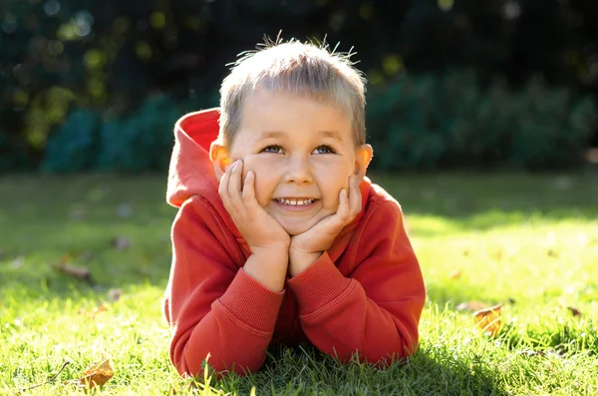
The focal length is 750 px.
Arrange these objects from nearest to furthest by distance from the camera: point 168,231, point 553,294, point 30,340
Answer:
point 30,340 → point 553,294 → point 168,231

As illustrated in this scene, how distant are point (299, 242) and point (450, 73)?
12949 millimetres

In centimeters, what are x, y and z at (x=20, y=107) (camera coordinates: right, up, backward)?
(-697, 227, -1875)

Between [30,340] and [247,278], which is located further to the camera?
[30,340]

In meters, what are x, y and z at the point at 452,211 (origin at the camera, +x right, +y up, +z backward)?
(1.66, -0.15, -8.10)

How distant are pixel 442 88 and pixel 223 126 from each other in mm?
11537

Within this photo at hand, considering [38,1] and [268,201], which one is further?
[38,1]

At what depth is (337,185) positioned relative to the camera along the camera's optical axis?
250 centimetres

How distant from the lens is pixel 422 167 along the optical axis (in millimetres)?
12828

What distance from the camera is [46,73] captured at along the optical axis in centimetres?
1755

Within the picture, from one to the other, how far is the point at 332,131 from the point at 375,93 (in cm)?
1122

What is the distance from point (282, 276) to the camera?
2469 mm

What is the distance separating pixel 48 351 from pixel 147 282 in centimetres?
155

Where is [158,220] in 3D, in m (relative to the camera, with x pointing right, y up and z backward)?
(-1.46, -0.24, -7.80)

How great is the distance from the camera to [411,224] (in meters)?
6.90

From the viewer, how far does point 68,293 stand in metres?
4.36

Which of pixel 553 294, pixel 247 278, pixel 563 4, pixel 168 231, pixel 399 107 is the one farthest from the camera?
pixel 563 4

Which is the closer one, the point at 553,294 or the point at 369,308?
the point at 369,308

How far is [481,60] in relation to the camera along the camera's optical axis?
51.6ft

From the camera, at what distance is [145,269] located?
510cm

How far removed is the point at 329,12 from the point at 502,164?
226 inches

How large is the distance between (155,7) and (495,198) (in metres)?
10.5

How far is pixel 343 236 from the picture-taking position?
2691 millimetres
